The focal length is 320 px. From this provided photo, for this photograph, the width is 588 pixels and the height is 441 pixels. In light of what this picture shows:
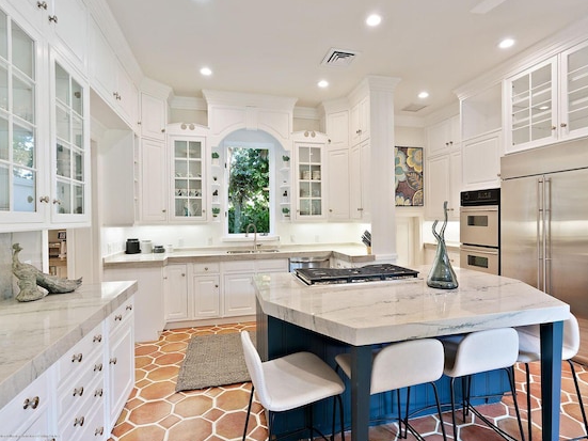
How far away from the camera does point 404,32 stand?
111 inches

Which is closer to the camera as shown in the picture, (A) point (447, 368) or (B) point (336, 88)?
(A) point (447, 368)

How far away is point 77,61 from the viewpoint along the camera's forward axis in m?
2.10

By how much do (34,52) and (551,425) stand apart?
3.23 meters

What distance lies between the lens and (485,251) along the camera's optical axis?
3628 mm

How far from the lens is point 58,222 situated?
1.86m

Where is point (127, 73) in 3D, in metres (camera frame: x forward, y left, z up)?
(3.29, 1.67, 1.48)

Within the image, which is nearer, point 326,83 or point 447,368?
point 447,368

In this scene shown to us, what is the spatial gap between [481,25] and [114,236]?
440cm

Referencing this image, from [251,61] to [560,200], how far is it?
3.27 m

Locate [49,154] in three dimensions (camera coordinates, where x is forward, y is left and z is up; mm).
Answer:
(1748, 1297, 351)

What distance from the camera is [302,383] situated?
58.9 inches

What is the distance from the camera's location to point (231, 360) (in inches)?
118

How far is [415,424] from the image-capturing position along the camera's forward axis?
6.68 ft

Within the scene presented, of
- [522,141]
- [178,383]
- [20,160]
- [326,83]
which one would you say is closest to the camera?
[20,160]

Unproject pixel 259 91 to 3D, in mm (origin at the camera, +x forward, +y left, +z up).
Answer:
(4171, 437, 1675)

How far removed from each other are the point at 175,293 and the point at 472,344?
329cm

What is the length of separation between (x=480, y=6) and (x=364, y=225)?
275cm

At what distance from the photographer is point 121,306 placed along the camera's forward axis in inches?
81.8

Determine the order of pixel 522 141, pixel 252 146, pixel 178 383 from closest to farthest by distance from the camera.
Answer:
1. pixel 178 383
2. pixel 522 141
3. pixel 252 146

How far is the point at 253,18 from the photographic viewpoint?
265cm

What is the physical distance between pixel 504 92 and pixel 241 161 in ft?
11.1
